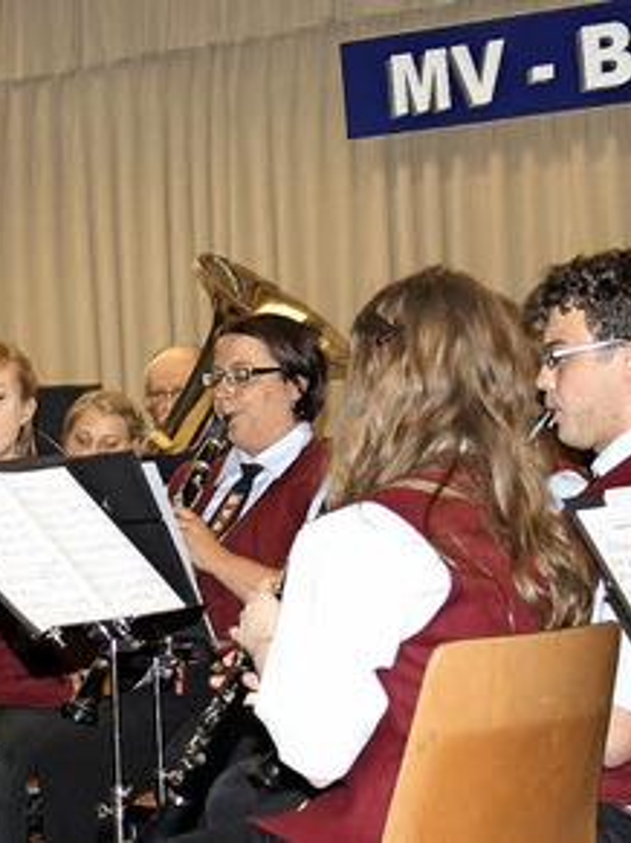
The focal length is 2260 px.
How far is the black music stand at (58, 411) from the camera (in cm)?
737.1
